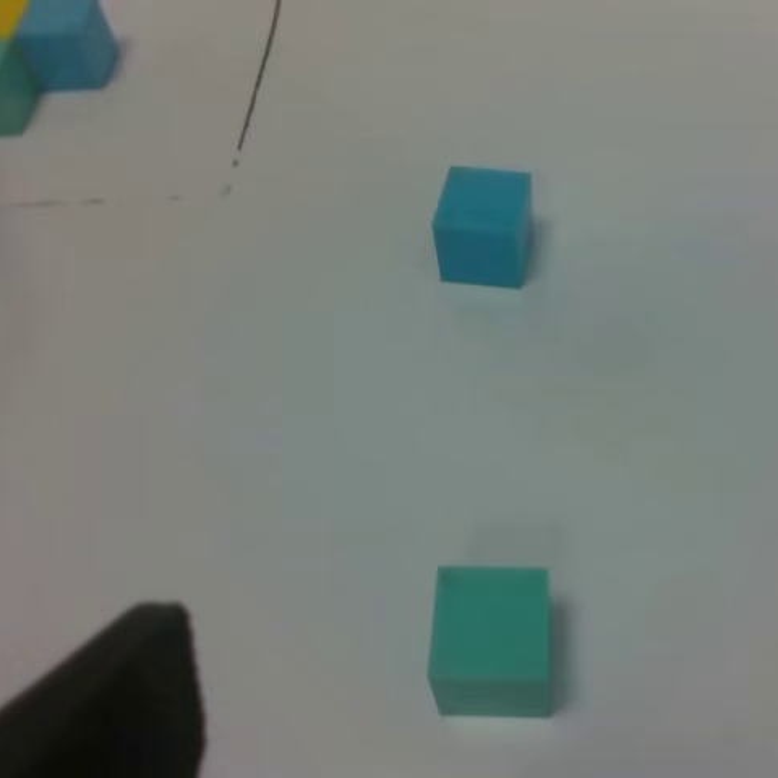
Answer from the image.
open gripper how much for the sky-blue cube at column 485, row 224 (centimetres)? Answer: 4.3 centimetres
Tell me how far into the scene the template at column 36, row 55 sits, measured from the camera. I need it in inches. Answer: 20.7 inches
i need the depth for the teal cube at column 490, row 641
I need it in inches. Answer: 12.3 inches
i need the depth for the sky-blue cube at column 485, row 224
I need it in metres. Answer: 0.426 metres
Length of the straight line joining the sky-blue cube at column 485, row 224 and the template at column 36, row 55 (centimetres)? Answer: 27.7 centimetres
